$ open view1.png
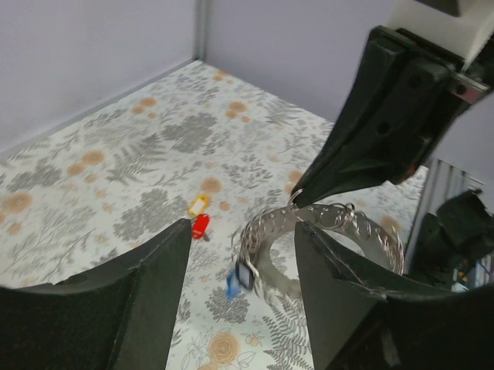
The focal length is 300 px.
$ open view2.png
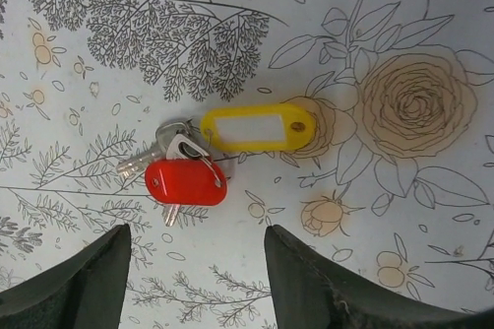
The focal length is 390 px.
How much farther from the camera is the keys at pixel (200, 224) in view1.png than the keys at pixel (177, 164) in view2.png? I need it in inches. 12.9 inches
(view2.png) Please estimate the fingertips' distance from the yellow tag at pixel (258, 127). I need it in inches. roughly 1.9 inches
